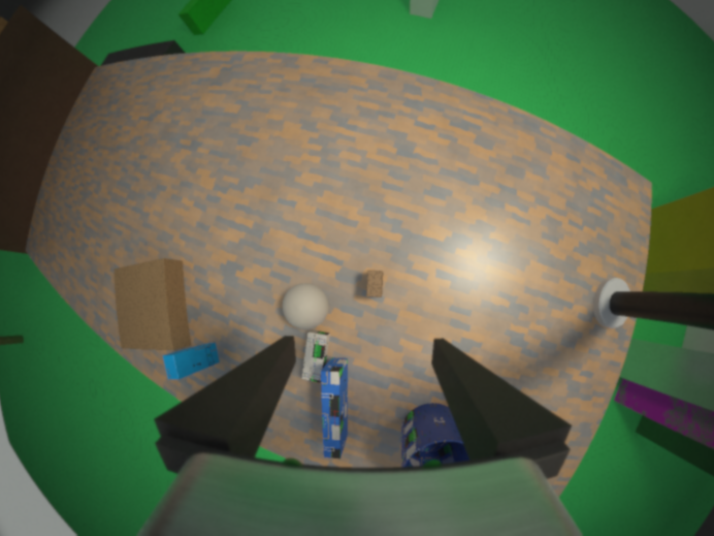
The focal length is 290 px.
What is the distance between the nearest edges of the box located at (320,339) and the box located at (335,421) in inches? 0.3
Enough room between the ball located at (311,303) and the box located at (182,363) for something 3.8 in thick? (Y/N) Y
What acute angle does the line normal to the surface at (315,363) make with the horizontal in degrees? 90
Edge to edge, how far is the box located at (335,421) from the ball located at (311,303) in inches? 2.1
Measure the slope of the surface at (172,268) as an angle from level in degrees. 90
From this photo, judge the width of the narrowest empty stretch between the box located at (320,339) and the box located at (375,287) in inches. 3.3
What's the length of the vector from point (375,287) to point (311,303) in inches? 3.5
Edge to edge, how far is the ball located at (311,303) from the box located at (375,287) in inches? 2.2
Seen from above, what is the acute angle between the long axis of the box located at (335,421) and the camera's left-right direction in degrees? 89
